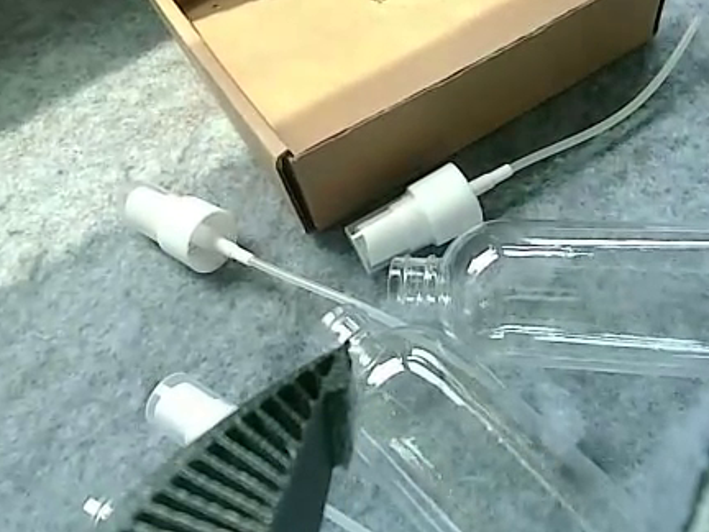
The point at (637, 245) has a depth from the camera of 0.233 metres.
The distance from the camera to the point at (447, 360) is 0.226 metres.
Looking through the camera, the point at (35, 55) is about 0.340 metres away.
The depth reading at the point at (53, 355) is 0.254 metres.
